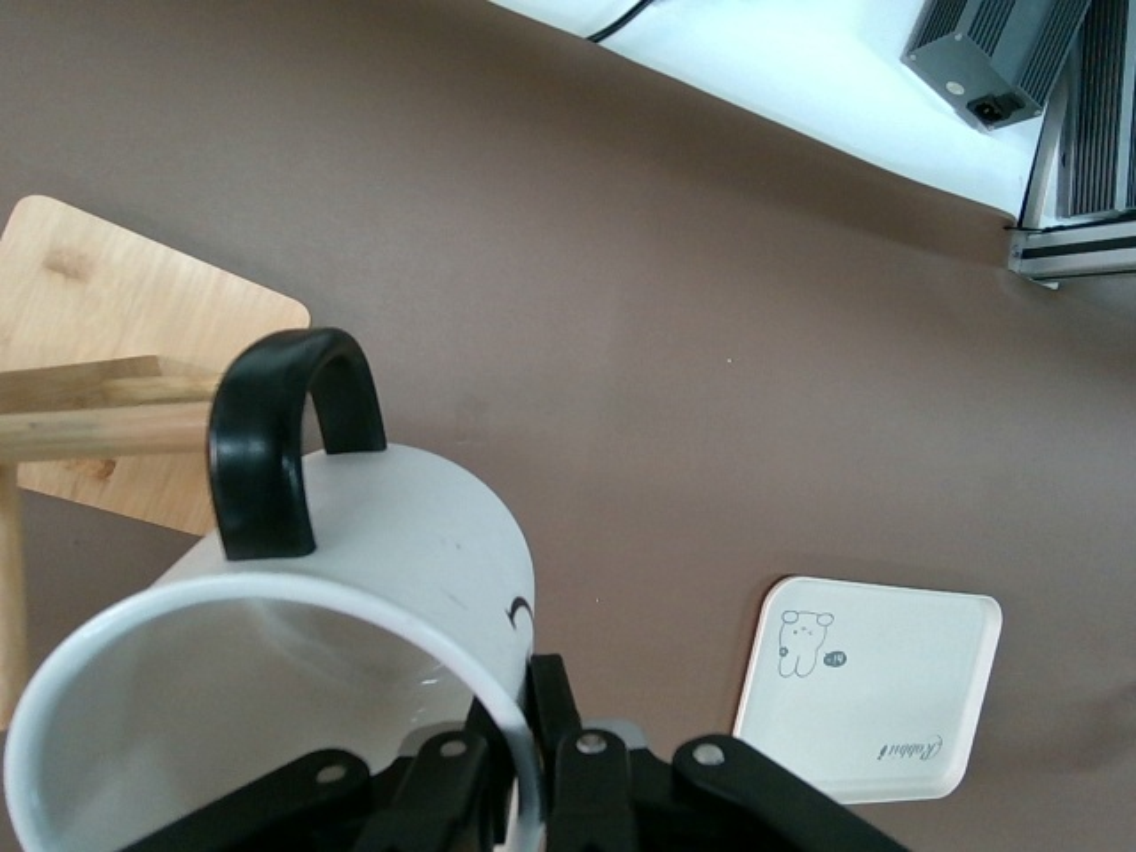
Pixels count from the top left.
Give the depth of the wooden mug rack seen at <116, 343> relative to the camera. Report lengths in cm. roughly 40 cm
